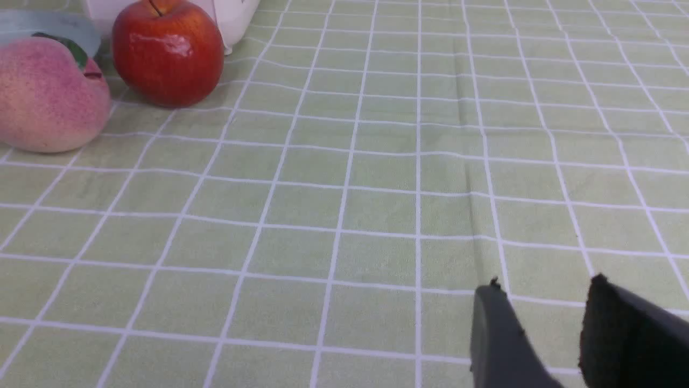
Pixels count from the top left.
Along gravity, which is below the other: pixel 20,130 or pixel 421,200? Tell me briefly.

It's pixel 421,200.

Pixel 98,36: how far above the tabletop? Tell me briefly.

It's 26mm up.

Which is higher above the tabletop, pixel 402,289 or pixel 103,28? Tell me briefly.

It's pixel 103,28.

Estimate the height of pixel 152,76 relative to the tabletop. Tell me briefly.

It's 39mm up.

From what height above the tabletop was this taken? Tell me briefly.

It's 215mm up.

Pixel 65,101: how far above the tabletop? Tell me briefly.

It's 48mm up.

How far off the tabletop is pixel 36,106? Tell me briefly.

It's 50mm up.

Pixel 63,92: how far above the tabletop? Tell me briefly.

It's 52mm up.

